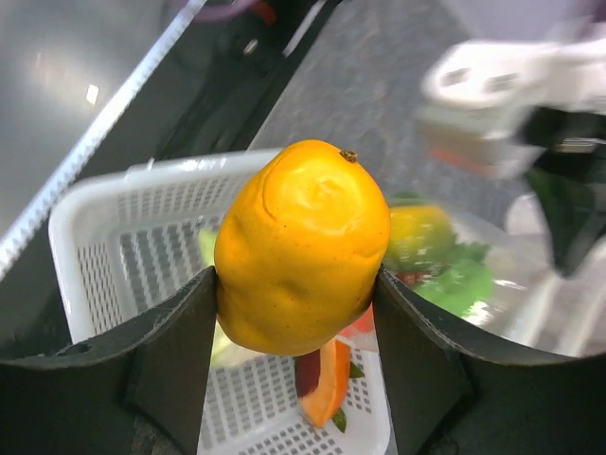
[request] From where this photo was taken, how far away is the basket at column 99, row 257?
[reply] about 340mm
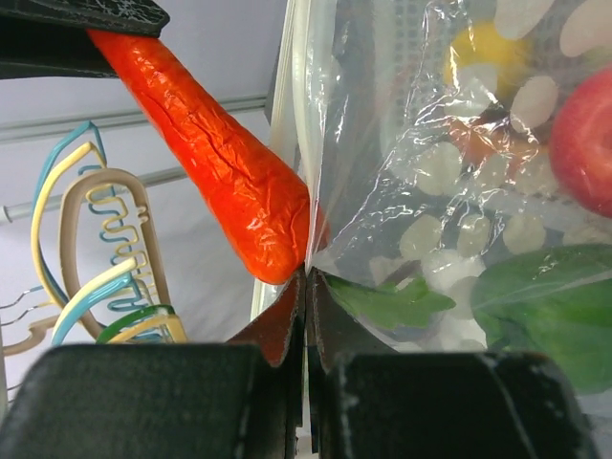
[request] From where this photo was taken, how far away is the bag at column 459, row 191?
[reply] about 206mm
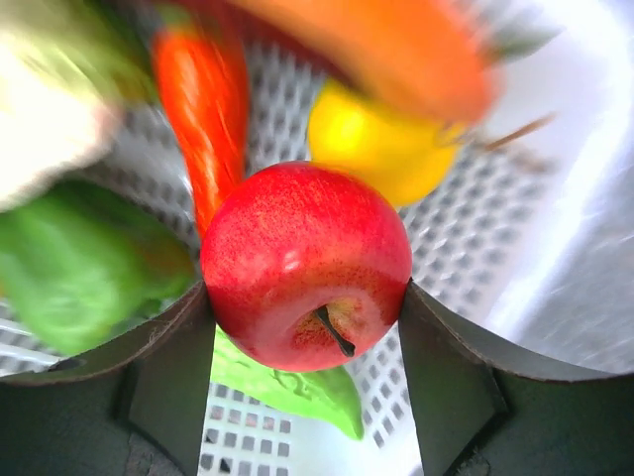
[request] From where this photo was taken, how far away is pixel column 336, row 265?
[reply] about 120mm
